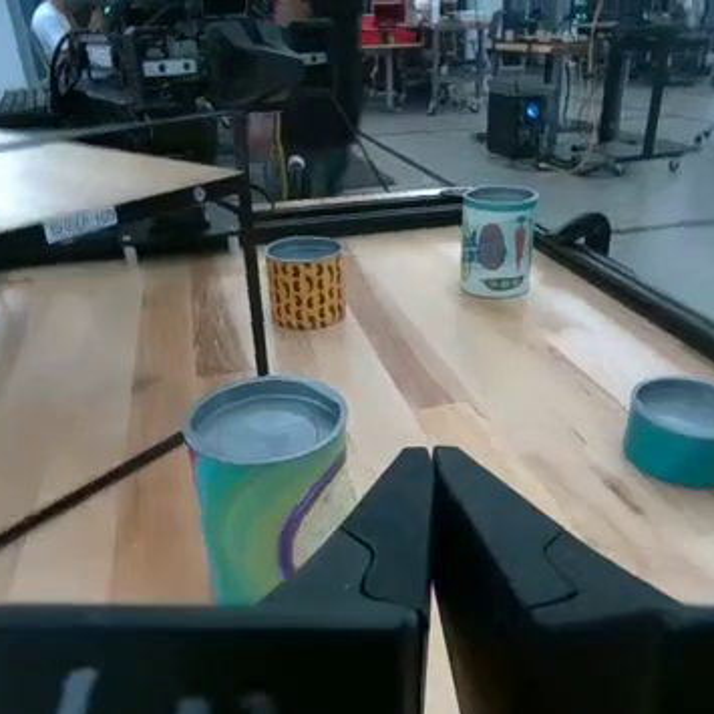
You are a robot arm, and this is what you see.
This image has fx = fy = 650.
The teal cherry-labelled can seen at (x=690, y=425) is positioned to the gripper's right.
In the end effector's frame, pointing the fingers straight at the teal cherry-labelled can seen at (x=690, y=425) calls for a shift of 163 mm right and 103 mm down.
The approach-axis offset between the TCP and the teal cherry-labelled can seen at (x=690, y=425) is 229 mm.
